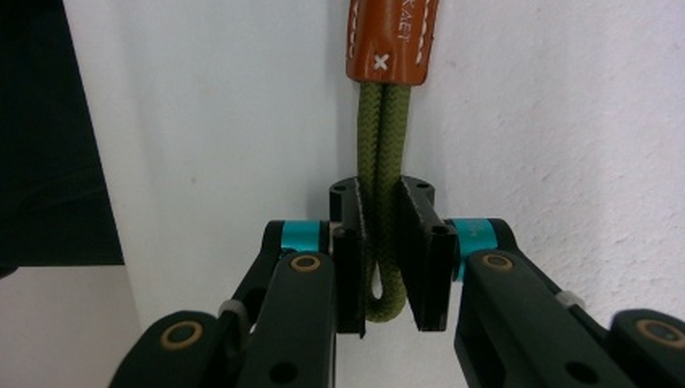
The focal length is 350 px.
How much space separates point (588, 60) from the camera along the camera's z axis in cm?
10.1

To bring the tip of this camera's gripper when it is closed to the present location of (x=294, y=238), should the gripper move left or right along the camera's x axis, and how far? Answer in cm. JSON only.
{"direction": "left", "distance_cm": 2.0}

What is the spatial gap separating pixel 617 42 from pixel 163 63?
0.434 ft

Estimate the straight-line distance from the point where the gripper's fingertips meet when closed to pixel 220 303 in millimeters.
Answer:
56

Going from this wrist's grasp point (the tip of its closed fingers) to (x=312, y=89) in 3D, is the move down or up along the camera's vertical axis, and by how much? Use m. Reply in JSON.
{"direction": "up", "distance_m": 0.037}

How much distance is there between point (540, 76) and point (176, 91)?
10.7cm

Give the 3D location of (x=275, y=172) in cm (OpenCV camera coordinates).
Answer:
(-2.0, -0.7, 10.7)

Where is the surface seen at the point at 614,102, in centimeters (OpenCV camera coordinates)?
(8.0, -2.7, 10.3)

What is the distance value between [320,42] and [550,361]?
0.304ft

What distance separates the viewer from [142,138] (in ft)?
0.349

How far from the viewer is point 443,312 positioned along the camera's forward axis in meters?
0.076

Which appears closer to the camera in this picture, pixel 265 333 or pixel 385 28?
pixel 265 333

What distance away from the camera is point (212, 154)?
4.21 inches

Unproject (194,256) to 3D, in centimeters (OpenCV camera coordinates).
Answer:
(-4.7, 2.0, 11.1)

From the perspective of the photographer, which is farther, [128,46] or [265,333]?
[128,46]

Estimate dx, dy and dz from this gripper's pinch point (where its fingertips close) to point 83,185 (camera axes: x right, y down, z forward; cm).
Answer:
(-20.7, -1.3, 15.4)

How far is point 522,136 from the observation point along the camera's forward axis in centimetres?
10.4

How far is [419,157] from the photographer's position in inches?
4.11

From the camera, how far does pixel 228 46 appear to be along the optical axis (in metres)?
0.102

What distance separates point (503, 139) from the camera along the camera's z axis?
10.5cm

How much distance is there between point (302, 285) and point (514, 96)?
3.29 inches

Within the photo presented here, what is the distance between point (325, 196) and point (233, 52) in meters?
0.050

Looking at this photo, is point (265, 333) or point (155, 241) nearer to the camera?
point (265, 333)

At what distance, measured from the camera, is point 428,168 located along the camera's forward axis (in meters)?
0.106

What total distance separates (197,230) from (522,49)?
0.112 meters
